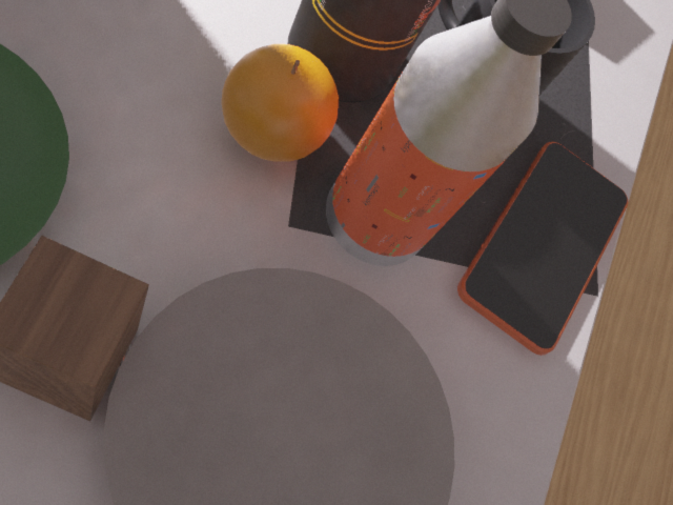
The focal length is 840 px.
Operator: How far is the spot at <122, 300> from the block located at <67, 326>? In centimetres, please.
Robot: Roughly 2.6 centimeters.
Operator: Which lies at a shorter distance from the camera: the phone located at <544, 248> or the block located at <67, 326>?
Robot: The block.
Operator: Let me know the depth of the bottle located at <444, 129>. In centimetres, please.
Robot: Roughly 37.8 centimeters.
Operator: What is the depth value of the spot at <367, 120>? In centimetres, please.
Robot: Roughly 54.3 centimeters.
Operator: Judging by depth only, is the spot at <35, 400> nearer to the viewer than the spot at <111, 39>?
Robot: Yes.
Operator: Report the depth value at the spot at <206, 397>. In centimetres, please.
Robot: Roughly 43.9 centimeters.
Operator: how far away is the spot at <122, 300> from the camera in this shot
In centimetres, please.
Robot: Roughly 38.0 centimeters.
